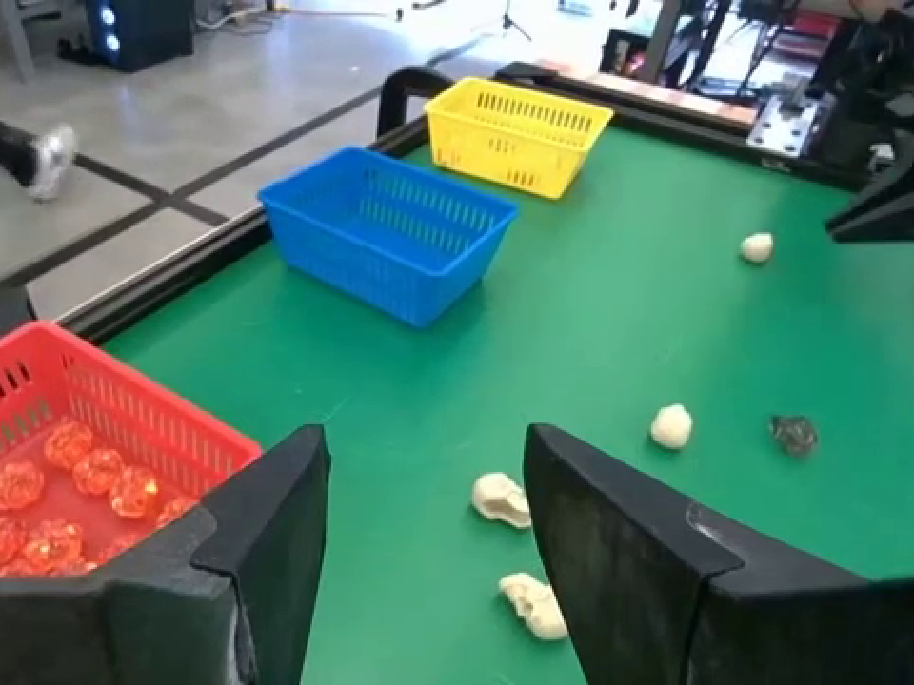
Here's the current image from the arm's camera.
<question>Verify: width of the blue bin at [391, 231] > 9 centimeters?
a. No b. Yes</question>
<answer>b</answer>
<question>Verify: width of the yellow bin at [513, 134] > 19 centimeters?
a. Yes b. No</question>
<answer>b</answer>
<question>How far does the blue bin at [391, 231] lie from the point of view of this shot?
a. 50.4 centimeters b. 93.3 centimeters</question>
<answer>a</answer>
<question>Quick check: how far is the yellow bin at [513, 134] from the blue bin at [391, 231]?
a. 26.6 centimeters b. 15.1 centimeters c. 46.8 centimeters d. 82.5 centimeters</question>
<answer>b</answer>
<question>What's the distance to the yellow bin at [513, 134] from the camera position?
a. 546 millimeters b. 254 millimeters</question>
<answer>a</answer>
